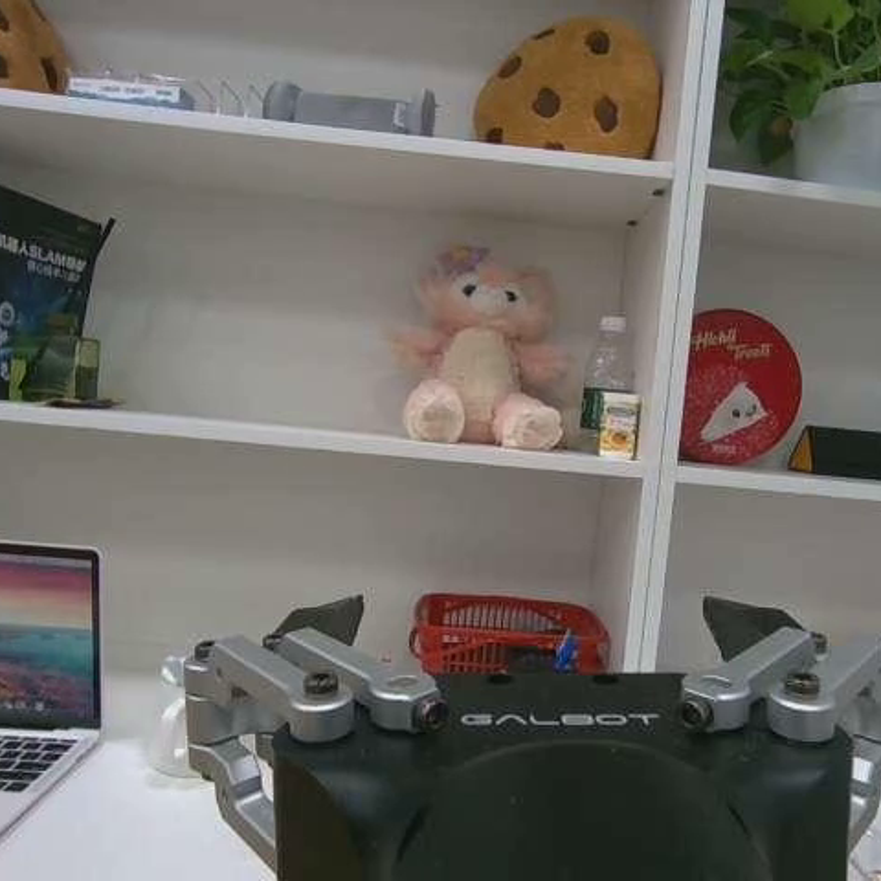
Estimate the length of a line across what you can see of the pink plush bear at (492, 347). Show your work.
Real size ≈ 22.3 cm
Opposite edges: (395, 340), (563, 353)
Size in the image = sqrt((563 - 395)^2 + (353 - 340)^2) = 169 px
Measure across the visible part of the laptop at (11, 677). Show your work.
Real size ≈ 25.9 cm
Opposite edges: (11, 544), (11, 826)
Size in the image = 826 - 544 = 282 px
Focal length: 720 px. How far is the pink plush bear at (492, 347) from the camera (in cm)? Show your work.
Distance = focal length * real size / size in the image = 720 * 22.3 / 169 = 95.0 cm
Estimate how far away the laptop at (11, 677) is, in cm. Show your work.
Distance = focal length * real size / size in the image = 720 * 25.9 / 282 = 66.1 cm
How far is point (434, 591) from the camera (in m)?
1.07
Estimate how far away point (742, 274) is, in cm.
106.9
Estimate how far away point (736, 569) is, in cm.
109.5
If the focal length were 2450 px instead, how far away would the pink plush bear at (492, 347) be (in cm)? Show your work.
Distance = focal length * real size / size in the image = 2450 * 22.3 / 169 = 323.3 cm
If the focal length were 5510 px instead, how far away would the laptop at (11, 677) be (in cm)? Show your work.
Distance = focal length * real size / size in the image = 5510 * 25.9 / 282 = 506.1 cm
